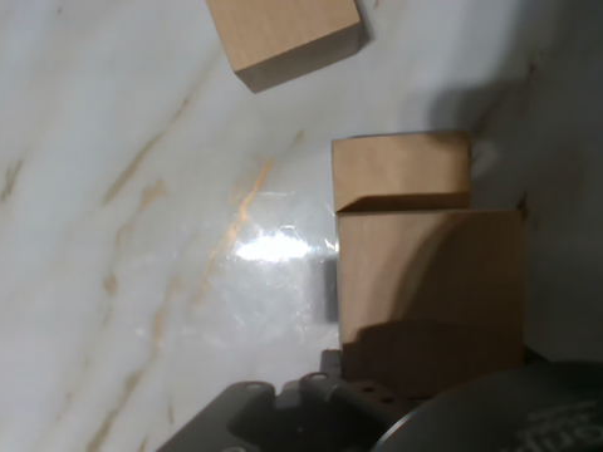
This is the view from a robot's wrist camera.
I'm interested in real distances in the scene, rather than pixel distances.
point 220,136 / point 589,359 distance: 227mm
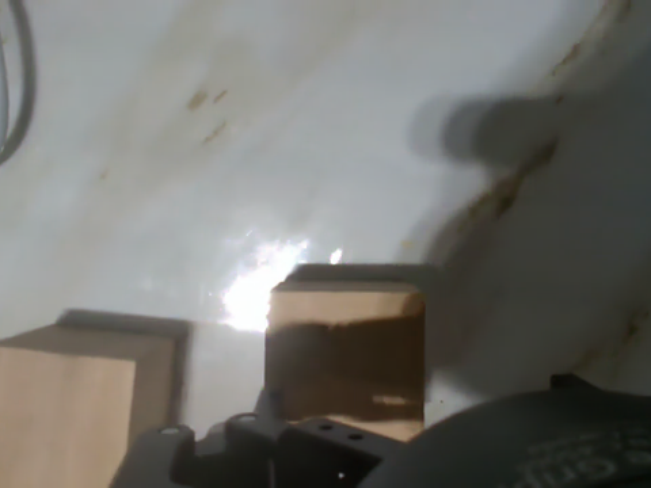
point 589,266 / point 312,296 distance: 133mm
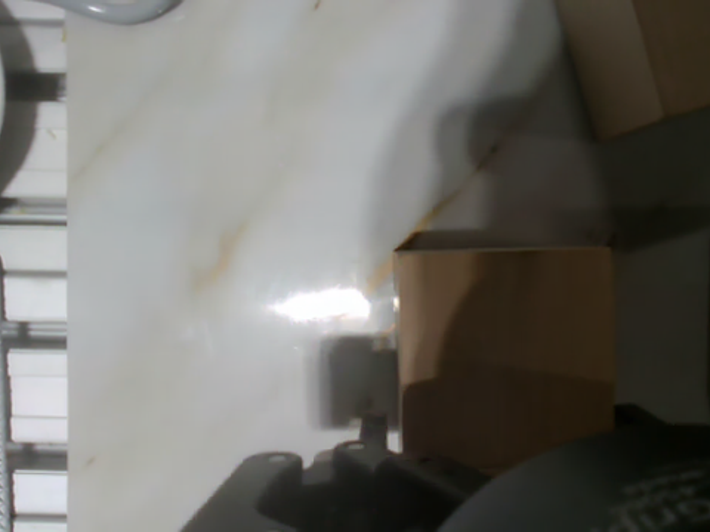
point 302,169 / point 539,328 distance: 110mm
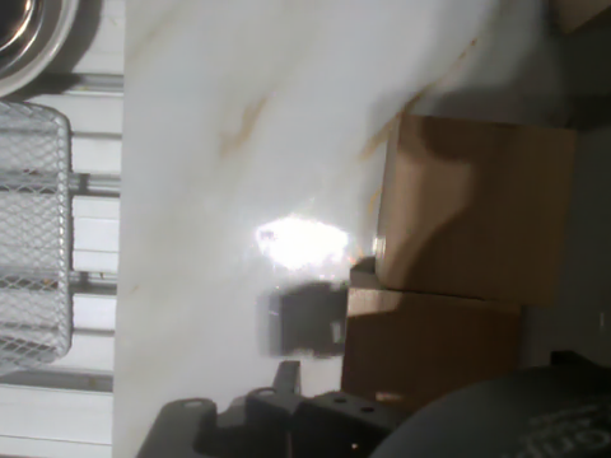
point 419,228 / point 354,144 distance: 70mm
